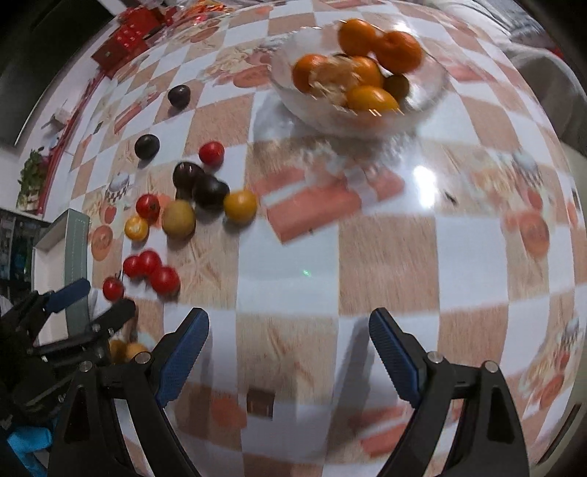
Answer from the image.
* **depth of the spot at column 175, row 375:** 7.0 cm
* **depth of the spot at column 137, row 184:** 18.5 cm
* **camera depth of the spot at column 398, row 301:** 12.2 cm
